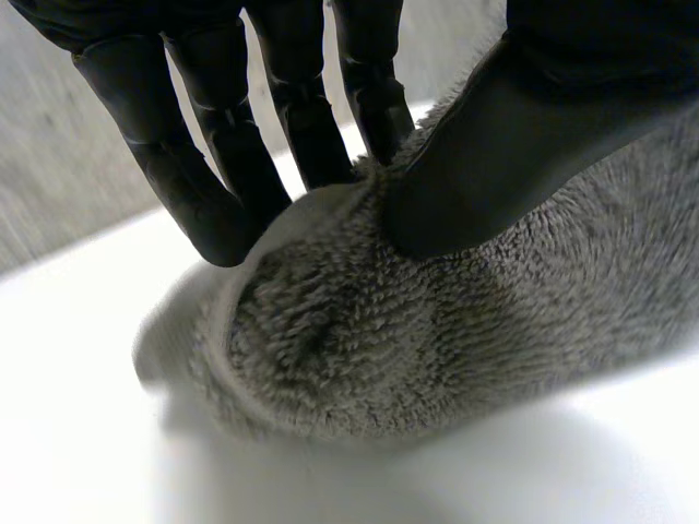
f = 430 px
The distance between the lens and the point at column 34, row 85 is 51.0 cm.
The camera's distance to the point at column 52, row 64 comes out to 51.8 cm.
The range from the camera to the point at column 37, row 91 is 51.2 cm.
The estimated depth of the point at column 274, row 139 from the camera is 73.7 cm.
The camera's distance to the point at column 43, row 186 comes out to 52.8 cm.
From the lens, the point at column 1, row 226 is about 50.5 cm away.
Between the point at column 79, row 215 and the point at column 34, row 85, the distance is 16.0 cm.
